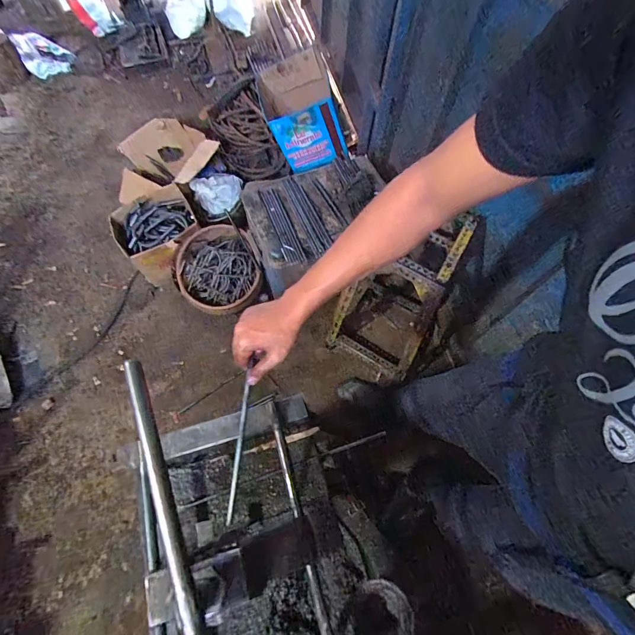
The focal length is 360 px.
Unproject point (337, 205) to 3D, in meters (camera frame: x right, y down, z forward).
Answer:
(0.067, -0.381, 1.232)

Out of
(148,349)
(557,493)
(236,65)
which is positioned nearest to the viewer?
(557,493)

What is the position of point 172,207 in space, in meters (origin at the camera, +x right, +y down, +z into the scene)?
(-0.582, -0.440, 1.451)

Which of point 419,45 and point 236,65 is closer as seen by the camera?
point 419,45

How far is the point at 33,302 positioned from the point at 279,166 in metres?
1.229

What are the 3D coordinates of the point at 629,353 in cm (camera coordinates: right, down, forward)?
(20.6, 2.4, 23.9)

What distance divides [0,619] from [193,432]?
108.2cm

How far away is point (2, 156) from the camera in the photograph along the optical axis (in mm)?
1927

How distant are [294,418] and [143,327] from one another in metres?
1.077

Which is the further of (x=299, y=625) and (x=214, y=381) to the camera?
(x=214, y=381)

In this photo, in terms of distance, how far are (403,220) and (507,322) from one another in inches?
29.67

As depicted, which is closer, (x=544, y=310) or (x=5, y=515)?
(x=544, y=310)

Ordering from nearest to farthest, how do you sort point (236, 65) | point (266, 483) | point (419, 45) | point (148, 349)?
point (266, 483) < point (419, 45) < point (148, 349) < point (236, 65)

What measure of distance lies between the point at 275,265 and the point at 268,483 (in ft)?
2.361

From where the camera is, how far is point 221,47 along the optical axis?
88.02 inches

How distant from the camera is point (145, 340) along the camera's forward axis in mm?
1420

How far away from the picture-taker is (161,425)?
126.9 centimetres

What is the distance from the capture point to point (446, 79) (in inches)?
41.34

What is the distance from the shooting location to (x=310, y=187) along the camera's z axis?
127.7 cm

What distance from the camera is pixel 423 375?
1.433m

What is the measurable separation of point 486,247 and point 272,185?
0.743 m

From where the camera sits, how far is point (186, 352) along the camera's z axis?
1.385m

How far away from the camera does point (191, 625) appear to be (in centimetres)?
31.5
